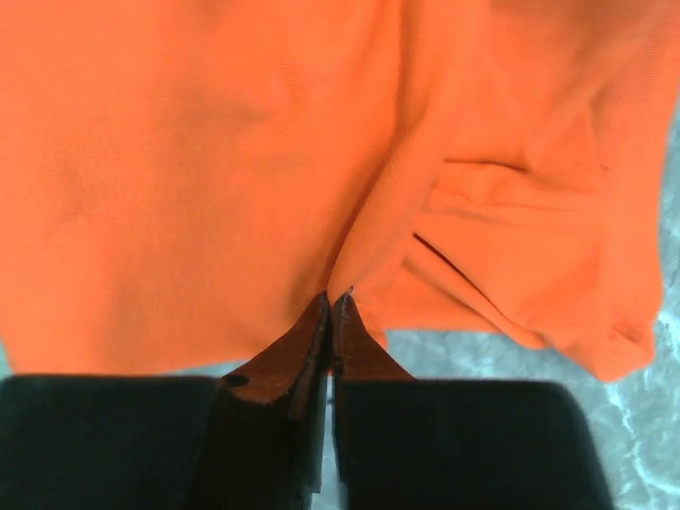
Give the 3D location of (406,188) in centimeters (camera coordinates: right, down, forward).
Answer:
(1.9, -2.1, 13.9)

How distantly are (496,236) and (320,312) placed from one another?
0.260 feet

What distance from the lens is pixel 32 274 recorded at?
138 millimetres

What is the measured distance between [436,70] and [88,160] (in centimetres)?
11.5

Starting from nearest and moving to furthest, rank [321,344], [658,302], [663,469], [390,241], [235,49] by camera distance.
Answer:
[321,344]
[235,49]
[390,241]
[658,302]
[663,469]

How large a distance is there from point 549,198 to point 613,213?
2.9 cm

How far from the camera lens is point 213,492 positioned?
0.111ft

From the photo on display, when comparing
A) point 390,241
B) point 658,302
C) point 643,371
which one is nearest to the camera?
point 390,241

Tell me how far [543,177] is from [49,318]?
0.183 m

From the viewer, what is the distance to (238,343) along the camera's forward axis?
0.160m

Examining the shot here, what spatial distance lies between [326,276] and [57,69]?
106mm

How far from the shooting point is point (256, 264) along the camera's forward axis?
0.498 feet

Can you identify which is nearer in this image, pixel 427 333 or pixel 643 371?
pixel 427 333

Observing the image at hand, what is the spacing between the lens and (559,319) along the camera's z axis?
172 millimetres

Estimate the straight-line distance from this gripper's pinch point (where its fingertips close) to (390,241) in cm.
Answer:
3.0

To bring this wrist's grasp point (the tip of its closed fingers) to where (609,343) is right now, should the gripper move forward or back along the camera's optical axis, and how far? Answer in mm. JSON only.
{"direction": "forward", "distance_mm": 29}

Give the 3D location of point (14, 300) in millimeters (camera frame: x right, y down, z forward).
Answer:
(-113, 16, 140)

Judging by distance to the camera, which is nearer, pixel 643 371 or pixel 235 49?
pixel 235 49

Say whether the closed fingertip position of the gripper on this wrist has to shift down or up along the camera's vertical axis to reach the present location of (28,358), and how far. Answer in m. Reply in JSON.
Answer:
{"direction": "down", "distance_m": 0.019}

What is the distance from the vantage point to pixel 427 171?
0.463 feet

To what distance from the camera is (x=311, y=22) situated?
129 millimetres

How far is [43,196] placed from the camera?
13.3 centimetres

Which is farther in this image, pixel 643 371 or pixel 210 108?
pixel 643 371

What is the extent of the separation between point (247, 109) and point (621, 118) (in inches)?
5.23

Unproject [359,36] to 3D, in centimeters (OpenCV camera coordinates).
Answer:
(0.4, -6.9, 13.2)

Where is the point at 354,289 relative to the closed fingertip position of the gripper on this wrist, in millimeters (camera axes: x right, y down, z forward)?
(7, -5, 1)

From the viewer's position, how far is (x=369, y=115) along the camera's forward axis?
0.464 ft
